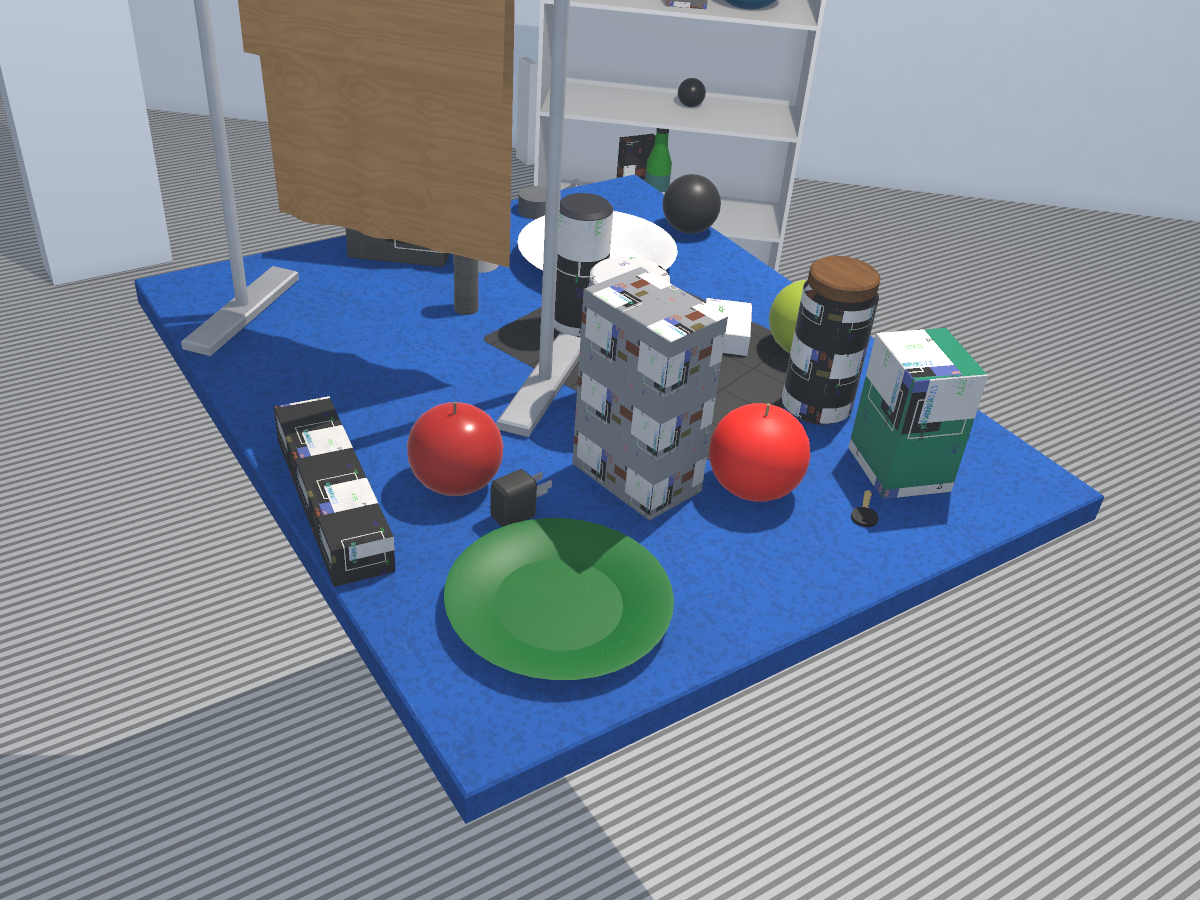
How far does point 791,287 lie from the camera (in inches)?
44.51

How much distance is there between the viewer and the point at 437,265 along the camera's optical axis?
4.110 ft

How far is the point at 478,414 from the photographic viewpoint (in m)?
0.930

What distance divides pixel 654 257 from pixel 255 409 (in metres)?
0.474

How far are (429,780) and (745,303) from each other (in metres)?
1.017

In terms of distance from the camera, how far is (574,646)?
2.703 feet

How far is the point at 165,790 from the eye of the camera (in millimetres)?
1788

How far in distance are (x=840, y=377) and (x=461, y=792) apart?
0.505m

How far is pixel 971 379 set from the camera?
36.46 inches

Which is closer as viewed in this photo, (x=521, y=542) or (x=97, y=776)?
(x=521, y=542)

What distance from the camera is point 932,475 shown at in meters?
0.982

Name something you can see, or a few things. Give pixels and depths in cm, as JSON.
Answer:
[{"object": "plate", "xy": [558, 599], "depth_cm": 86.0}, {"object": "jar", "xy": [831, 339], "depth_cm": 100.6}]

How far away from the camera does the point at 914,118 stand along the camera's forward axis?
3.610m

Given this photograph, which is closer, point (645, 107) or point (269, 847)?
point (269, 847)

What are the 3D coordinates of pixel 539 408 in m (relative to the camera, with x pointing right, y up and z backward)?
(-0.054, 0.037, -1.037)

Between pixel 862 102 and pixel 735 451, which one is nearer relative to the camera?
pixel 735 451

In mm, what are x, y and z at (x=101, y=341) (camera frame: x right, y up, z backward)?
(-1172, 255, -2755)

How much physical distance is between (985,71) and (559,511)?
305.5 centimetres
